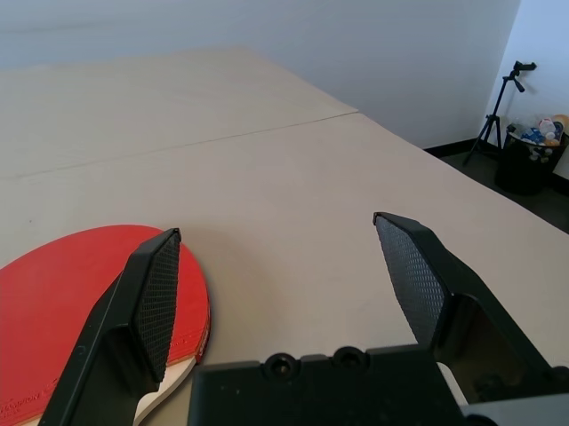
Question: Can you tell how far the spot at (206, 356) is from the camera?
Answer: 20.8 cm from the camera.

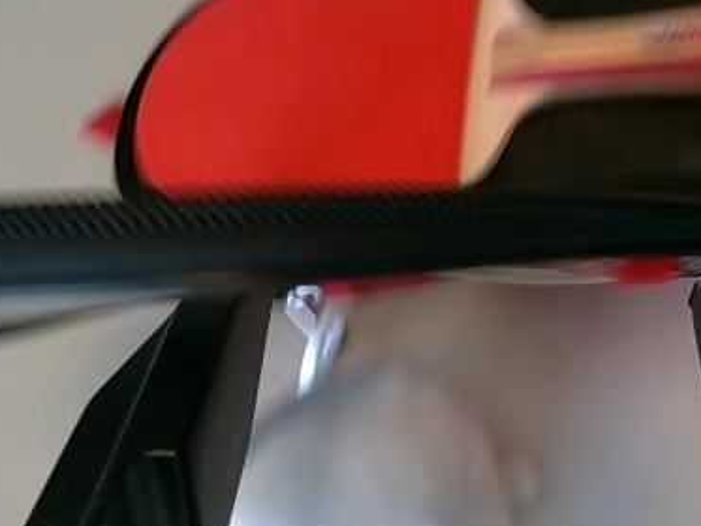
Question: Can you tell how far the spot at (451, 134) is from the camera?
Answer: 27.3 cm from the camera.

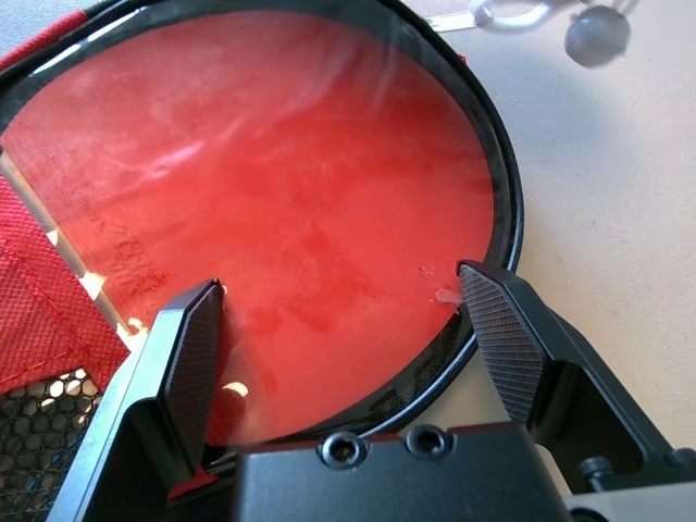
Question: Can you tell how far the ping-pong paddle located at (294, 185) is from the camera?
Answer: 14.3 cm from the camera.

